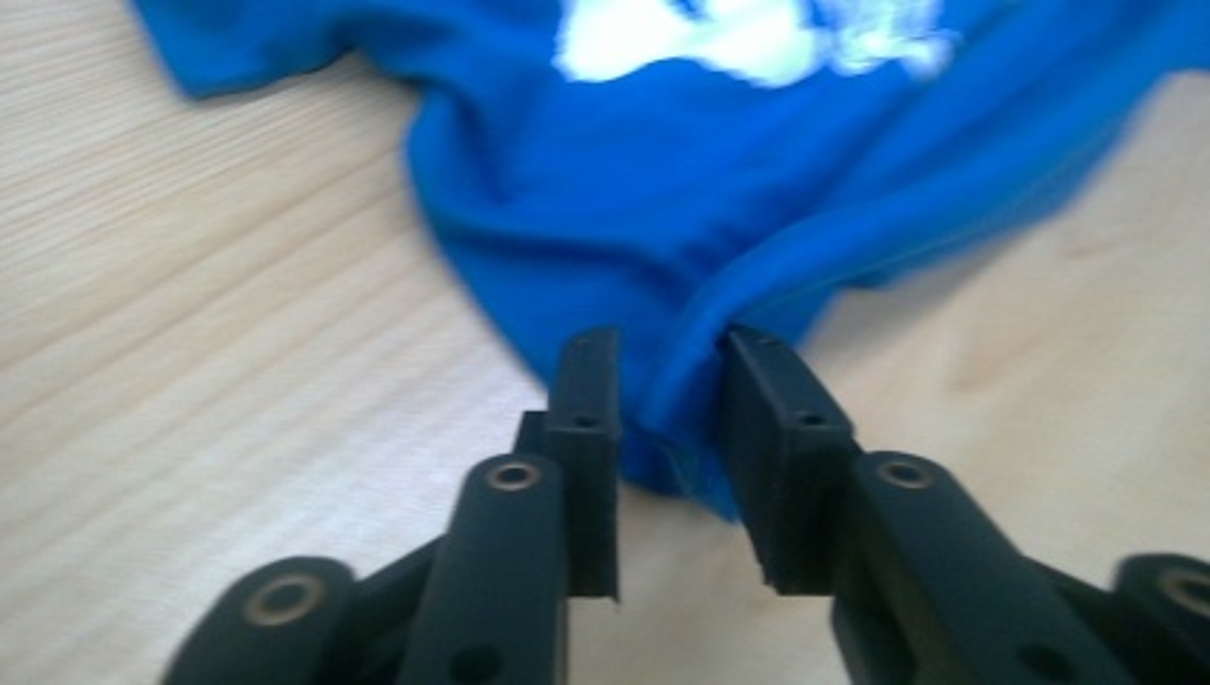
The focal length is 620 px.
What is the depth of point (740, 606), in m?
0.122
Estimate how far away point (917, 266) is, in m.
0.156
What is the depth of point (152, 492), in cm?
11.5
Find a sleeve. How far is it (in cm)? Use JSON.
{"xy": [232, 44], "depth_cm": 14.8}
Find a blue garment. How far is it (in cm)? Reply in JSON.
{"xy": [694, 164], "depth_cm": 15.2}
